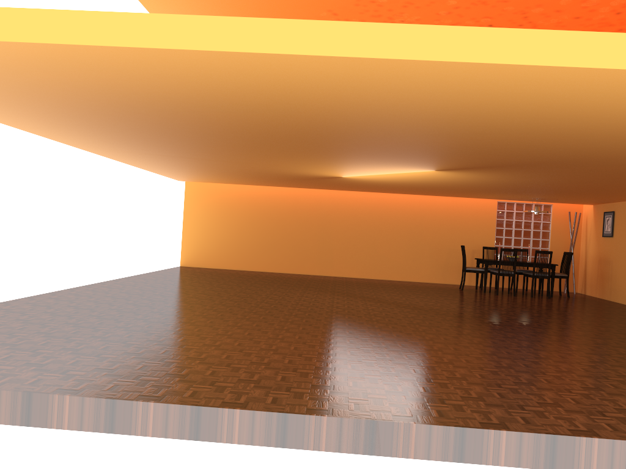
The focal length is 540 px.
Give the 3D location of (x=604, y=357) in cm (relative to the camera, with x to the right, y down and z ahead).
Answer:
(238, 100, 441)

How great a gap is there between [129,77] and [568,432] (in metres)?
3.01

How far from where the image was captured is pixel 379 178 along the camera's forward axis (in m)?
7.93

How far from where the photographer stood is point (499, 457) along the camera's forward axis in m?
2.54

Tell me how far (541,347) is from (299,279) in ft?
18.4

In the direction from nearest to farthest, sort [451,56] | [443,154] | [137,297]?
[451,56], [443,154], [137,297]

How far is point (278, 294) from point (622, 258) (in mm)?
5956

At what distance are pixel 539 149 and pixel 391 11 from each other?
421 centimetres

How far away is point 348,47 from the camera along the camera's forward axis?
8.44 ft

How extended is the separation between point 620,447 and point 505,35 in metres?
1.99

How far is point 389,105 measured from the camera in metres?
3.49

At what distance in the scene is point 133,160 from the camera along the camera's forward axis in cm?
761

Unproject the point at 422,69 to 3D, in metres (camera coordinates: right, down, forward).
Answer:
(0.54, -0.82, 2.69)

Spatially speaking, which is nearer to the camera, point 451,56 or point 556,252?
point 451,56

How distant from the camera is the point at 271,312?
5714 mm

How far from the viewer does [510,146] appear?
468cm

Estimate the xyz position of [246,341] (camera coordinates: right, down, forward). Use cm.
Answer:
(-52, 82, 419)

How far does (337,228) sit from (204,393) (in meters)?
8.27

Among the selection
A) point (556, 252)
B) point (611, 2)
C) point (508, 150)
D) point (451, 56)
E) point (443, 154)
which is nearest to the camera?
point (451, 56)

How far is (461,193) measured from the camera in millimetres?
9628

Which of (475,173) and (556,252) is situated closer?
(475,173)

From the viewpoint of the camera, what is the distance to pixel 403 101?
3354 mm
